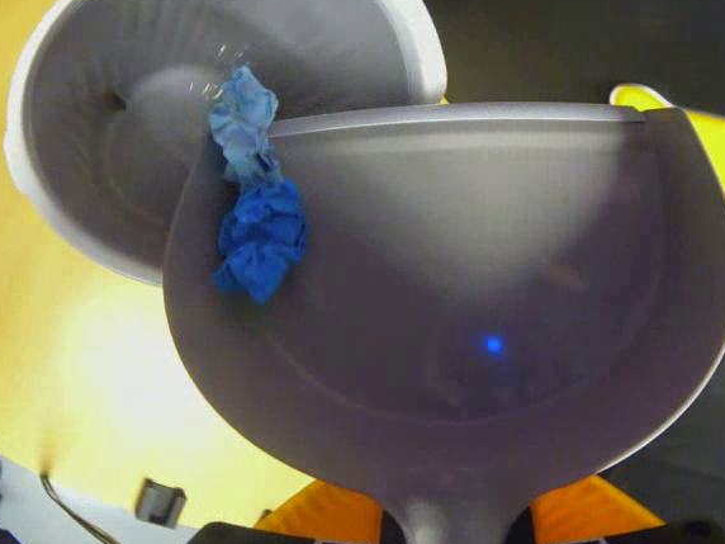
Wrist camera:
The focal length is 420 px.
Q1. Distance to the spot at (x=331, y=283) exceeds distance to the spot at (x=280, y=425) by how much?
(1) 12 millimeters
(2) 44 millimeters
(3) 22 millimeters
A1. (2) 44 millimeters

Q2. Distance to the spot at (x=596, y=146) exceeds distance to the spot at (x=669, y=321) by how much?
(1) 28 millimeters
(2) 45 millimeters
A2. (1) 28 millimeters

Q3. How much distance lies between the spot at (x=549, y=354) and the spot at (x=596, y=146), point to point?
(1) 62 millimeters
(2) 103 millimeters
A3. (2) 103 millimeters

Q4. Give an estimate of the distance between the spot at (x=323, y=265) and the spot at (x=360, y=212).
(1) 30 millimeters
(2) 49 millimeters
A4. (1) 30 millimeters

Q5. Please report the distance between the lens and the spot at (x=549, y=354).
(1) 286 millimeters
(2) 71 millimeters
(3) 143 millimeters
(4) 574 millimeters
A5. (3) 143 millimeters

Q6. In this image, is the spot at (x=360, y=212) over 200 millimeters away from the camera?
(1) Yes
(2) No
A6. (2) No

Q7. Distance, the spot at (x=331, y=283) to the spot at (x=669, y=321)?
(1) 227 millimeters
(2) 83 millimeters
(3) 137 millimeters
(4) 375 millimeters
A7. (3) 137 millimeters

